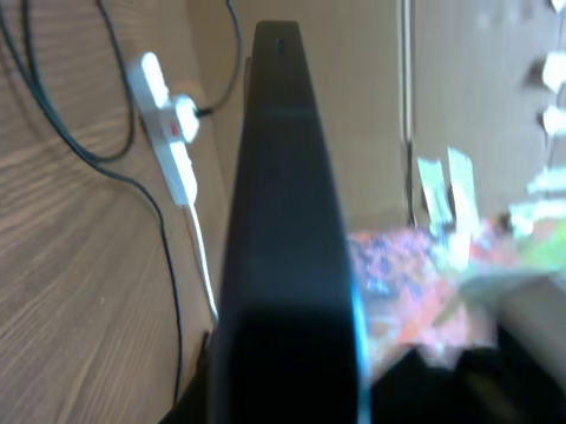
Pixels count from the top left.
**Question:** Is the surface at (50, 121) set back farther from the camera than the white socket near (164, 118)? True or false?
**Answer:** False.

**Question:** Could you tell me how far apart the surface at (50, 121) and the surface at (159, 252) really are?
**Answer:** 22.0 centimeters.

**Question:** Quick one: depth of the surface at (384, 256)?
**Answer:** 104.0 centimeters.

